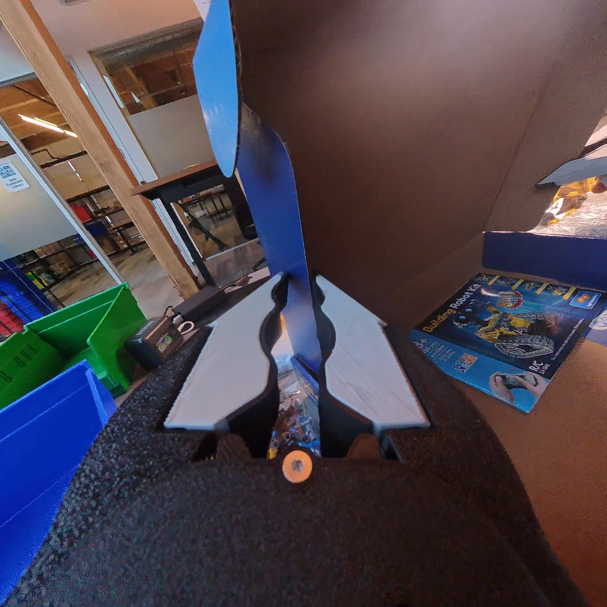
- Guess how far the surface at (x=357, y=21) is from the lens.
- about 12.7 centimeters
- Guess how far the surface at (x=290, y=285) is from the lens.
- about 15.3 centimeters
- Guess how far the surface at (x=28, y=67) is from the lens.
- about 256.2 centimeters
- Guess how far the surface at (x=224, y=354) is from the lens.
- about 8.4 centimeters
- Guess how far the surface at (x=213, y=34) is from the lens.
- about 8.6 centimeters
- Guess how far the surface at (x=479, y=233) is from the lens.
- about 34.1 centimeters
